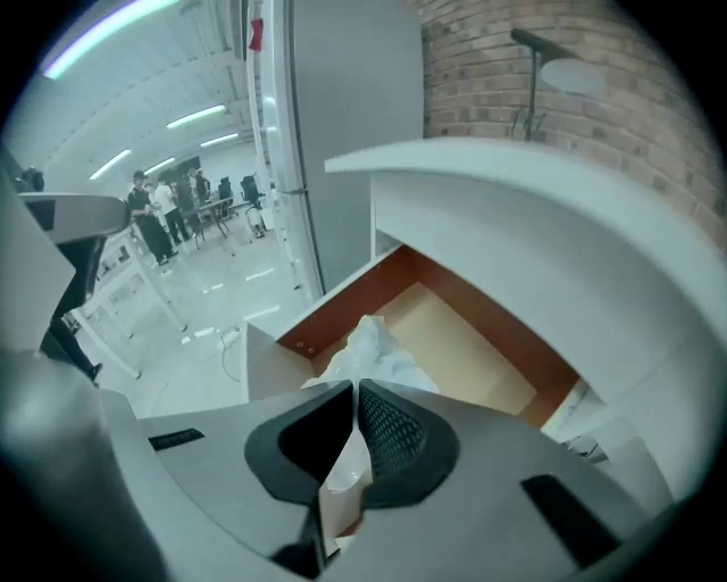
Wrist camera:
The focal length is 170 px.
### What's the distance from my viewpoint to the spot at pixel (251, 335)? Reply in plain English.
Maybe 22.4 cm.

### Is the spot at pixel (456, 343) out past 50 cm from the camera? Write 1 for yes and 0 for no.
0

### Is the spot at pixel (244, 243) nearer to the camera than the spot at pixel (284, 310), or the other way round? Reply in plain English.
It looks like the spot at pixel (284, 310) is nearer.

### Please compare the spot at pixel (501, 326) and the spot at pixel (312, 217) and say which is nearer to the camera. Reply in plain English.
It looks like the spot at pixel (501, 326) is nearer.

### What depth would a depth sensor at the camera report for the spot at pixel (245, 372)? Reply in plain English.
Its depth is about 17.6 cm.

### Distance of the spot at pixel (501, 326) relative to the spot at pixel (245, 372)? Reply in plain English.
About 33.8 cm.

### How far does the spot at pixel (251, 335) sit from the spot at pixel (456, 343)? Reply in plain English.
Looks like 31.4 cm.

